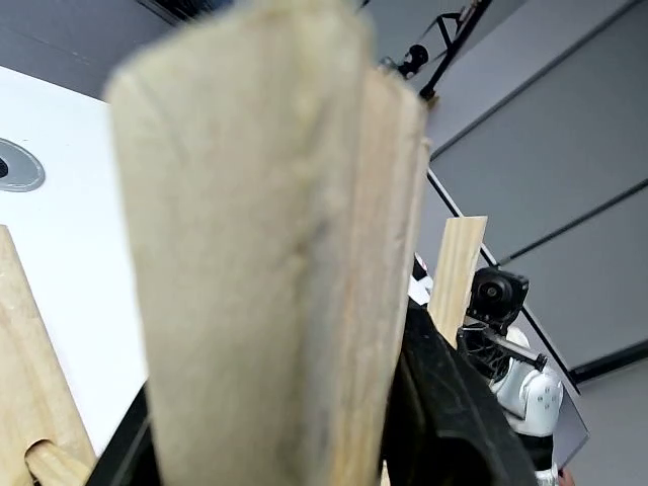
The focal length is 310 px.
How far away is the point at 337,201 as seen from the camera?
4.1cm

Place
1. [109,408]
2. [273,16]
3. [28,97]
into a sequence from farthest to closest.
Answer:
[28,97] > [109,408] > [273,16]

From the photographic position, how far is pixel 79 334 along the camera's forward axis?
0.22 m

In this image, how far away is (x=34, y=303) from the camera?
20.8cm

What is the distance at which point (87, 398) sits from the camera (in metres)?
0.20

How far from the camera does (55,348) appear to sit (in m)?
0.20

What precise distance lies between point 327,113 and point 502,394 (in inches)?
14.42

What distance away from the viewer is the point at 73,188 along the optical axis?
0.895 feet

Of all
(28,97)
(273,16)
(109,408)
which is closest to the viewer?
(273,16)

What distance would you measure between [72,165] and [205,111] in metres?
0.34

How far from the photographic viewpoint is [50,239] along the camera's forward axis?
0.24 meters

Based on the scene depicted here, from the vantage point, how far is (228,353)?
4.5 centimetres

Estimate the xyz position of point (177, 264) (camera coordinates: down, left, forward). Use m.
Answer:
(0.000, 0.021, 0.044)

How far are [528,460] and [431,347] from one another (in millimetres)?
22

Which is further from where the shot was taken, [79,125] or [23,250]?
[79,125]

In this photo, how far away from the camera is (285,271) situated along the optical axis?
1.64 inches

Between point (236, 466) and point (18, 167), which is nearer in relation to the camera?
point (236, 466)

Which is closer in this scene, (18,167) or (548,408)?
(18,167)

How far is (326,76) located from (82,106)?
41.2 centimetres

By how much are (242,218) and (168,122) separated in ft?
0.05

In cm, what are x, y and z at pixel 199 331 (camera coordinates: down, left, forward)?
(1.0, 1.8, 4.6)

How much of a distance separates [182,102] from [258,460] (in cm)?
5.3

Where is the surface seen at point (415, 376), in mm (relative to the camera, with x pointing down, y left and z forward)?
(21, -17, 57)
